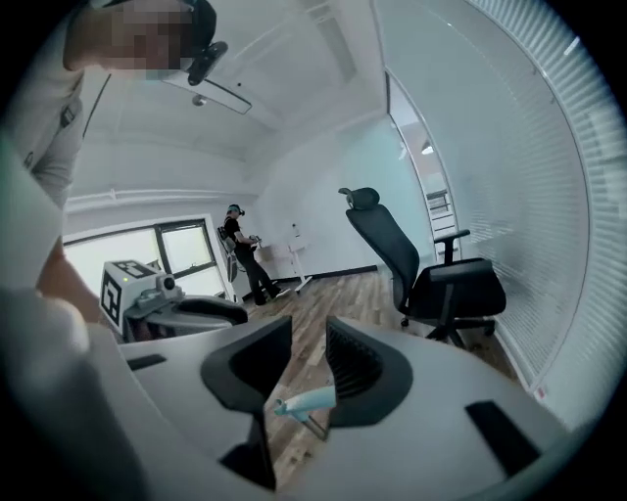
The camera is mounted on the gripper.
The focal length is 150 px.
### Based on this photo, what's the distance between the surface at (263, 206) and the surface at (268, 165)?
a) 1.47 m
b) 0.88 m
b)

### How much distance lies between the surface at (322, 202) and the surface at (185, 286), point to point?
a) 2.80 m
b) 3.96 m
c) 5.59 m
a)

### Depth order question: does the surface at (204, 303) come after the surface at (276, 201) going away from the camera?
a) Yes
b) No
b)

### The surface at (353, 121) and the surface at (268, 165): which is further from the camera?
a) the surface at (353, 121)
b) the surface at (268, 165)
b)

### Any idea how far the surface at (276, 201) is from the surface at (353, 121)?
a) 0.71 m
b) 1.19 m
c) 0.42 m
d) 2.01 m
d)

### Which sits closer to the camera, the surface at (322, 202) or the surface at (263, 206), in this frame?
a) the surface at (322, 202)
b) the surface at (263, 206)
a)

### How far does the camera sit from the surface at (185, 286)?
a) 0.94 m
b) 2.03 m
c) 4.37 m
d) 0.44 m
b)

